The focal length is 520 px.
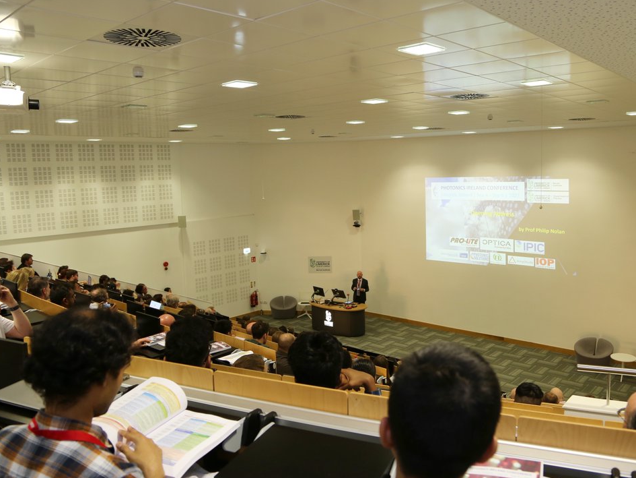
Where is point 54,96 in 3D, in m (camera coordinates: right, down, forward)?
(-2.77, -1.51, 5.68)

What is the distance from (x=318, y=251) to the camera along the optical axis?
14557mm

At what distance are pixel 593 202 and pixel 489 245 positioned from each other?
248cm

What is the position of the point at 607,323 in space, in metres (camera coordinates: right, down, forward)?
(5.78, 1.68, 10.05)

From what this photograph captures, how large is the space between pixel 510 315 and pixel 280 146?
7.64 metres

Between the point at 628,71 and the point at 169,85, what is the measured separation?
416cm

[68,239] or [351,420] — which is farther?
[68,239]

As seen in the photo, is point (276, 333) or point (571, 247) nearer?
point (276, 333)

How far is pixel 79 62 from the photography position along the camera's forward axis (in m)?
4.17

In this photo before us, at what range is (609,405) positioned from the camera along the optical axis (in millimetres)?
3773

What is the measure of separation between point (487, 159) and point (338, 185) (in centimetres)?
421

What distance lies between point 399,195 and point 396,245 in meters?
1.29

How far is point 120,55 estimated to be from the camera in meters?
3.96

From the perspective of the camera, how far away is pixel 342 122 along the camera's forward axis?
8.95 metres

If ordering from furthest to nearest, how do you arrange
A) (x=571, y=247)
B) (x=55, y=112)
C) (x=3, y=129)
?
(x=571, y=247) > (x=3, y=129) > (x=55, y=112)

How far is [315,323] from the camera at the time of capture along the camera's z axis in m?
13.5

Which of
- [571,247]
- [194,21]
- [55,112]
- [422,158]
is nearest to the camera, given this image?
[194,21]

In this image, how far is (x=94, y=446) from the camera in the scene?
1265 millimetres

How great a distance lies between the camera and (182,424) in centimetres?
181

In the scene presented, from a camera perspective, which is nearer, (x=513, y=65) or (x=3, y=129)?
(x=513, y=65)

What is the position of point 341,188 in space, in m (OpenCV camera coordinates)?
(0.65, -1.37, 14.12)

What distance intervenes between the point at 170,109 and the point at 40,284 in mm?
2684

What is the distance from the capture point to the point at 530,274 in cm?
1119
